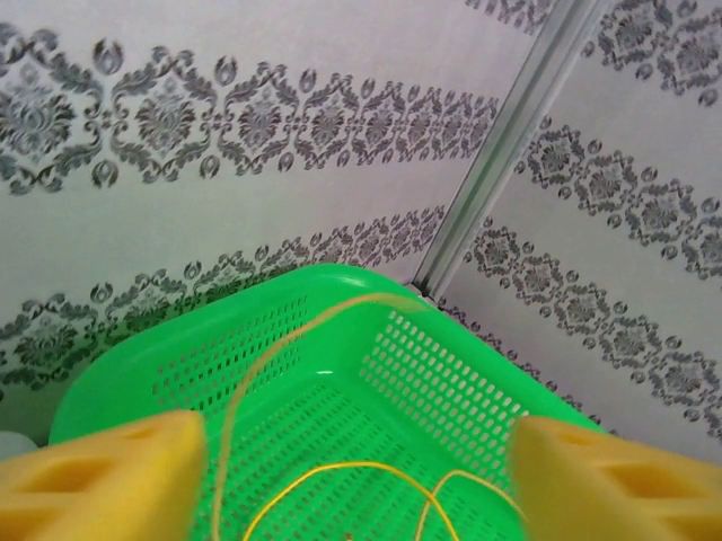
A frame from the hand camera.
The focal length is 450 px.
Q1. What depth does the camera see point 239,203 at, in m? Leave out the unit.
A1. 0.295

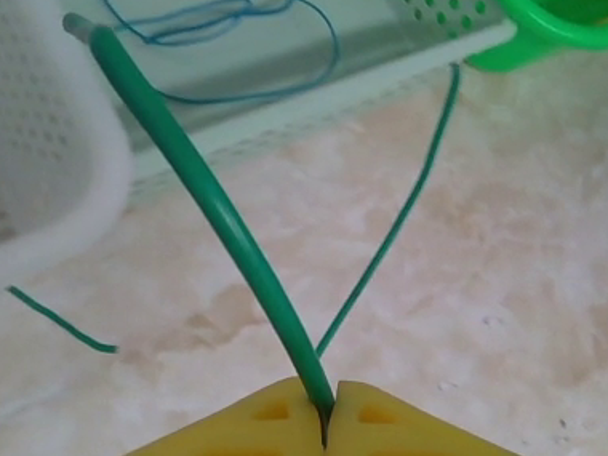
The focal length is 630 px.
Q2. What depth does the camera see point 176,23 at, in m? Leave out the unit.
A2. 0.379

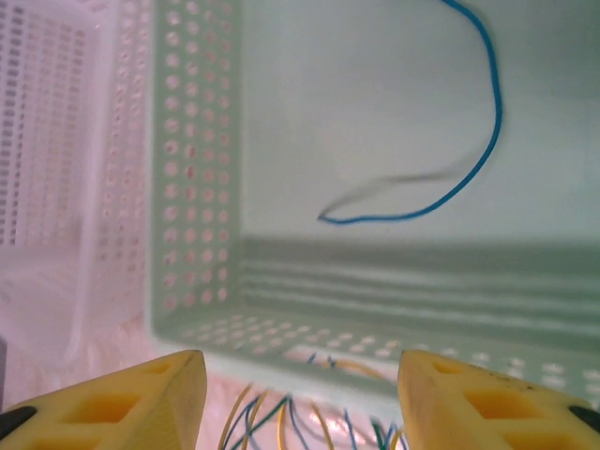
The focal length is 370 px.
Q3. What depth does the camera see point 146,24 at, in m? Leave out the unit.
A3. 0.238

